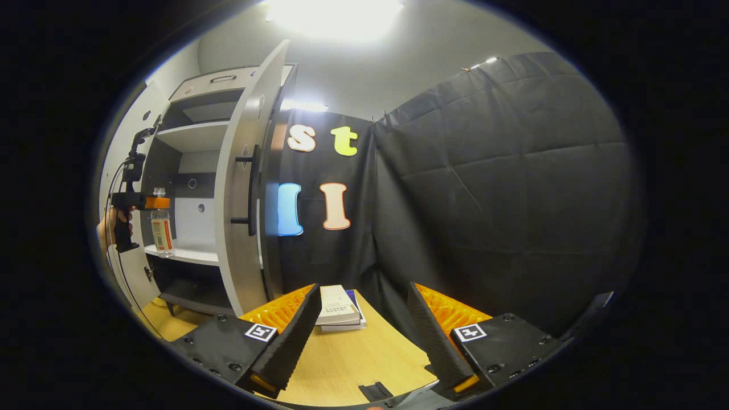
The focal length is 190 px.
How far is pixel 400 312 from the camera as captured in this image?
917 mm

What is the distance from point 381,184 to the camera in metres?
1.184

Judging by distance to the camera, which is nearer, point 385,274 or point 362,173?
point 385,274

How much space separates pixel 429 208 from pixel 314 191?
0.648m

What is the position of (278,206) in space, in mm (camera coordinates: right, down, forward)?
(-434, -16, 844)

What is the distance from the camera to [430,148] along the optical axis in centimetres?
83.8

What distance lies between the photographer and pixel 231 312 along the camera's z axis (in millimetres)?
385

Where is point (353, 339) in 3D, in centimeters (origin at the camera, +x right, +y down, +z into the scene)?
(-4.0, 52.9, 49.1)

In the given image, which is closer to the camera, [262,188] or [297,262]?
[262,188]

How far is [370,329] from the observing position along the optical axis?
569 millimetres

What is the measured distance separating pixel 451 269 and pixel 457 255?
7.9 centimetres

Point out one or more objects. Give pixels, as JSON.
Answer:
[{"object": "bottle", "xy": [162, 224]}, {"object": "wooden table", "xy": [353, 364]}]

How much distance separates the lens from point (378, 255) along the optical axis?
112.5cm

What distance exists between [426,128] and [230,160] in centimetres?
95.1

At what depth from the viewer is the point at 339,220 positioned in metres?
1.086

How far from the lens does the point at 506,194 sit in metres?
0.519

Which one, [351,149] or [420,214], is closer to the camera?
[420,214]

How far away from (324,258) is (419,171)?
76.5cm
